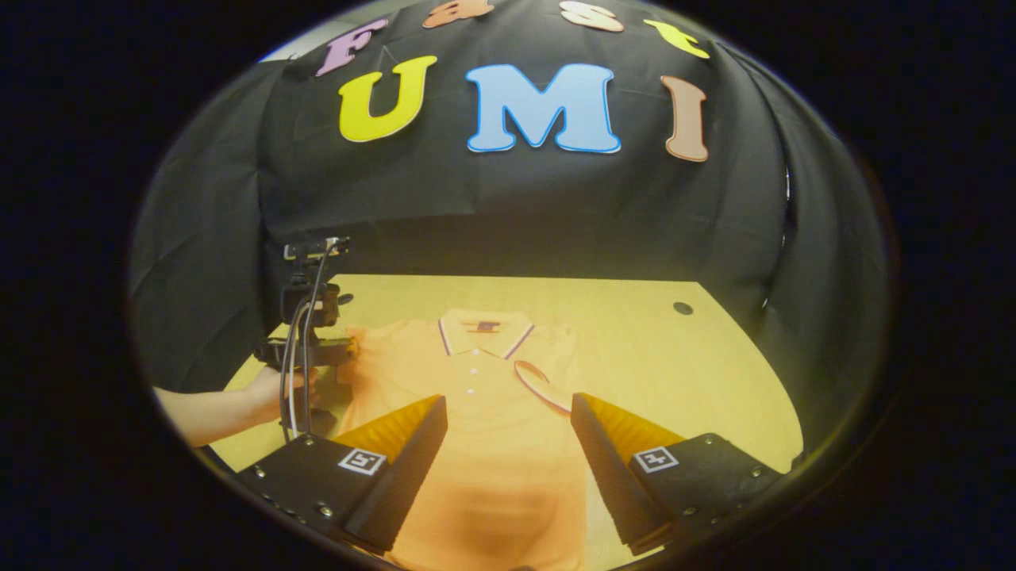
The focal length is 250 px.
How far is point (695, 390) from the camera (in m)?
0.28
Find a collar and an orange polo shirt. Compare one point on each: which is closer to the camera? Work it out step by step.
Collar: pixel (517, 326), depth ≈ 43.3 cm
Orange polo shirt: pixel (527, 453), depth ≈ 23.3 cm
Compare the depths: 23.3 < 43.3
Answer: orange polo shirt
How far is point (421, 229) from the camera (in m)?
0.58
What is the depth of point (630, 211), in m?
0.53
